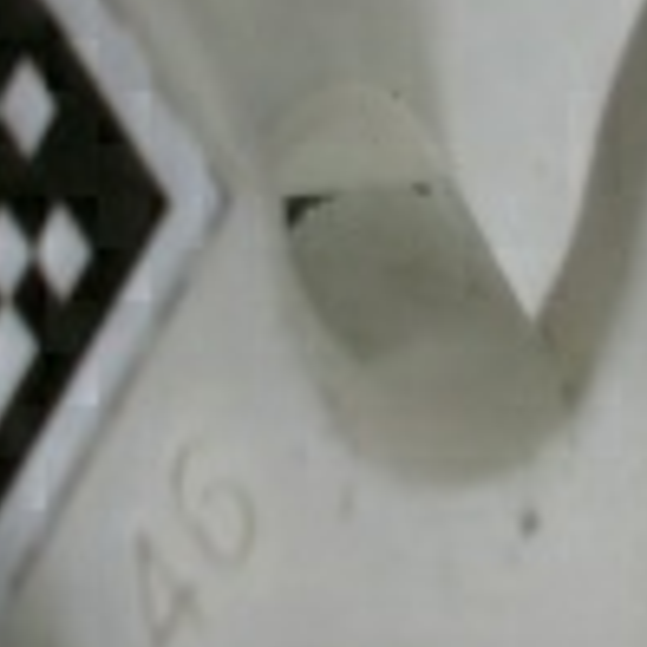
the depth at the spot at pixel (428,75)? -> The spot at pixel (428,75) sits about 6.9 in away.
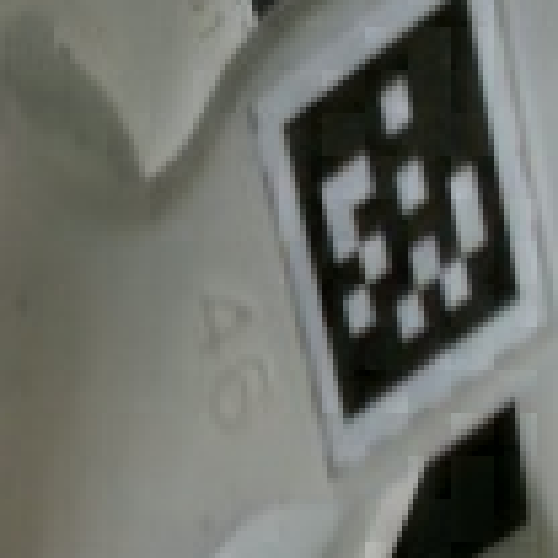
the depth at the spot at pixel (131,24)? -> The spot at pixel (131,24) sits about 7.4 in away.
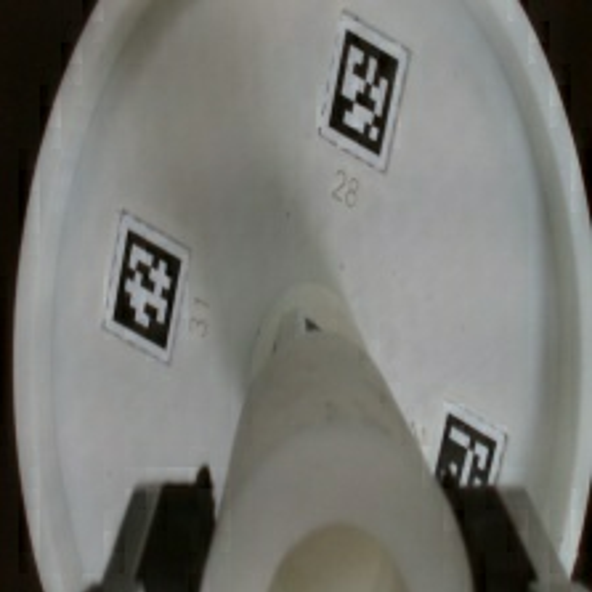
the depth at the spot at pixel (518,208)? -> The spot at pixel (518,208) sits about 6.0 in away.
